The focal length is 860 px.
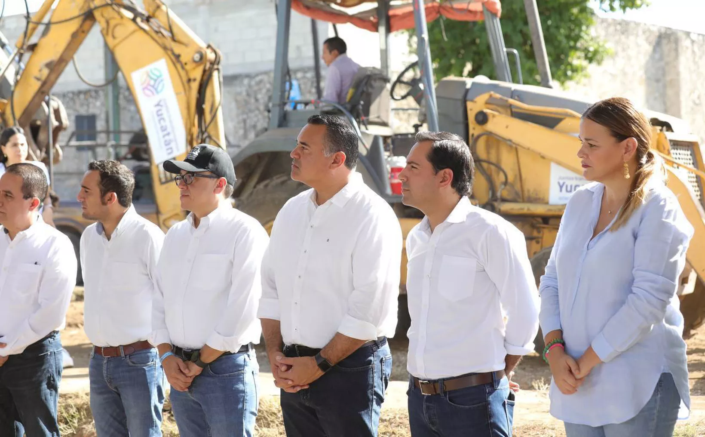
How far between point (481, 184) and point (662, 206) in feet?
15.3

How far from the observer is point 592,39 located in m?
15.2

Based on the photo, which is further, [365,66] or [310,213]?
[365,66]

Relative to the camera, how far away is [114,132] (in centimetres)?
1248

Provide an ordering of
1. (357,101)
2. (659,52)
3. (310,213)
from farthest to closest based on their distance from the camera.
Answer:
(659,52) > (357,101) > (310,213)

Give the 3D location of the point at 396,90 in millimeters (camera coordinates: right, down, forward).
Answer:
(392, -1137, 7676)

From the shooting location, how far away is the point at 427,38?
22.7 feet

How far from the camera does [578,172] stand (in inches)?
271

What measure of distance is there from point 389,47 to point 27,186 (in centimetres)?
438

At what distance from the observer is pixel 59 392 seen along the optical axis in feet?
19.9

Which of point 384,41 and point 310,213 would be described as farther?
point 384,41

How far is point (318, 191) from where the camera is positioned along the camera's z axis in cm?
332

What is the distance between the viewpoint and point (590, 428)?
268cm

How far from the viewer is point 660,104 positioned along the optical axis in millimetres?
20531

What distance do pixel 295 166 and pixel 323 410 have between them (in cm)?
92

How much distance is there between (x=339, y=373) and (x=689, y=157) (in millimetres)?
5174

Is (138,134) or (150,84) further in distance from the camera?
(138,134)

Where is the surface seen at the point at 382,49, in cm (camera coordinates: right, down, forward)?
(28, -157, 802)

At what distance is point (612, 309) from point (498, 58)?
5501 mm

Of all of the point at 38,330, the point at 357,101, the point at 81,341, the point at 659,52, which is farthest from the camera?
the point at 659,52

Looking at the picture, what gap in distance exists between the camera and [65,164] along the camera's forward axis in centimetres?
2103

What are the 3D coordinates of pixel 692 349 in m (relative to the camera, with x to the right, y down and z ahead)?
(3.25, 1.25, 8.24)

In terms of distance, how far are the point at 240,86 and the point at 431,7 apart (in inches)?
462
